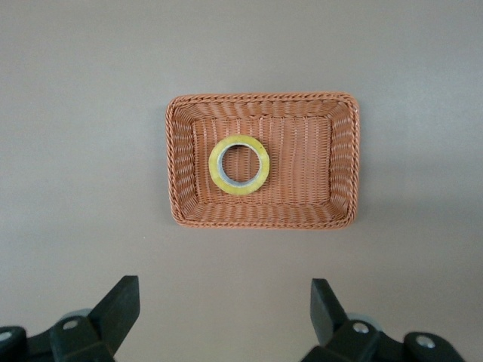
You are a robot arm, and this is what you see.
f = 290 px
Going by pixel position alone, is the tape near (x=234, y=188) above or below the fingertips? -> above
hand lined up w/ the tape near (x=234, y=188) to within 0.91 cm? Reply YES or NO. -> NO
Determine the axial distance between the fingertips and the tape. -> 38.9 cm
